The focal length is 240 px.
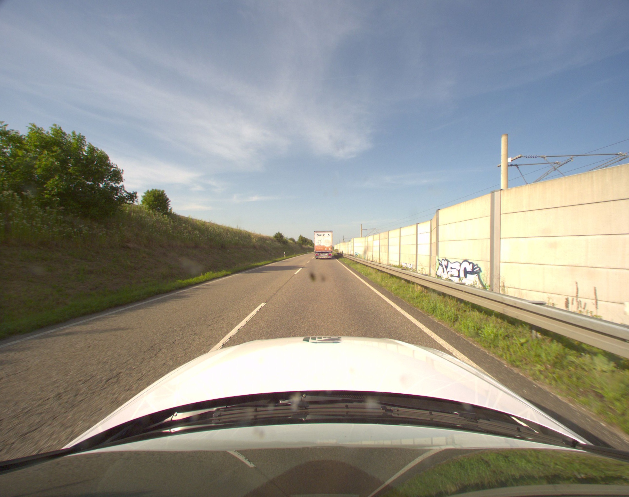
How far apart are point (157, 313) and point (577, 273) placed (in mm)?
12690

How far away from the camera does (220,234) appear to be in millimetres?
29787

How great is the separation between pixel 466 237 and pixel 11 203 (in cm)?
2057

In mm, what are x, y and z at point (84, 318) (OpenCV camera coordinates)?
(-5503, 1643, 5528)

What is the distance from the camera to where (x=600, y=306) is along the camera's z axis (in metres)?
7.26

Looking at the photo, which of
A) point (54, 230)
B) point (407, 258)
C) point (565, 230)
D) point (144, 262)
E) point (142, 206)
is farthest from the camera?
point (407, 258)

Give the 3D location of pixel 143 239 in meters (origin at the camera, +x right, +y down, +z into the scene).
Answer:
(-10.94, -0.49, 14.63)

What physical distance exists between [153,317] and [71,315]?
1787 millimetres

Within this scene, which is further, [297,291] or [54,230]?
[54,230]

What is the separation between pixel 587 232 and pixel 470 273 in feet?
15.5

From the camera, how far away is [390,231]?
32.5 metres

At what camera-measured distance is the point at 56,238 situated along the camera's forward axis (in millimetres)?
9865

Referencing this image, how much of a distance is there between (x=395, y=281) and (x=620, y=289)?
637 cm

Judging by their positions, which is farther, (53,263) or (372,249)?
(372,249)

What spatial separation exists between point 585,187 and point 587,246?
1862 mm

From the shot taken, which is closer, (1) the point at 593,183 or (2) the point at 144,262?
(1) the point at 593,183

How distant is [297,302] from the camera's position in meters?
6.79

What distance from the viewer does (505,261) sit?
383 inches

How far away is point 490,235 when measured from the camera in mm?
10406

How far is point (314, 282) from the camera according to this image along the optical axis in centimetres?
1065

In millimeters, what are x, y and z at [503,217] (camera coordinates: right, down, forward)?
(7707, -1217, 9813)

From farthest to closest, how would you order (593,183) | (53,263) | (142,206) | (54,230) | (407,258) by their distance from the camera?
(407,258)
(142,206)
(54,230)
(53,263)
(593,183)

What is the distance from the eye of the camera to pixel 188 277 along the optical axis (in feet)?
46.8
